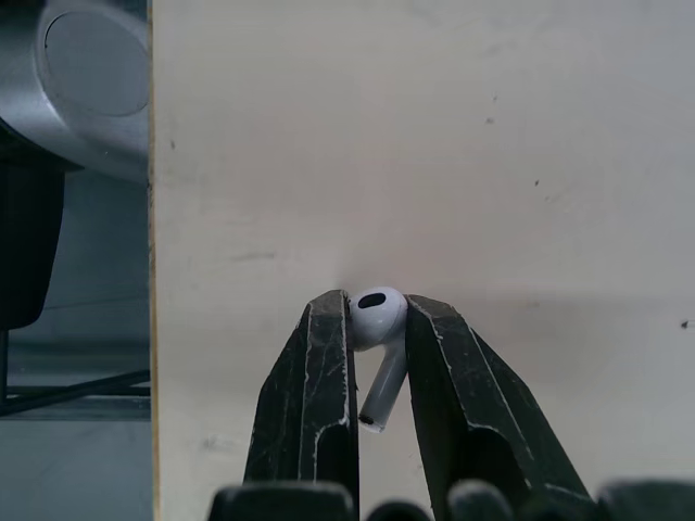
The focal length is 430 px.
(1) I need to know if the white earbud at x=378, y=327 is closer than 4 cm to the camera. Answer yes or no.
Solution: No.
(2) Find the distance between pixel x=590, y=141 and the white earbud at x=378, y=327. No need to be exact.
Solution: They're about 7 cm apart.
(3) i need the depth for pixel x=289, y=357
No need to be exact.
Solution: Around 7 cm.
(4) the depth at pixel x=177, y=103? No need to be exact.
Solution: Looks like 10 cm.
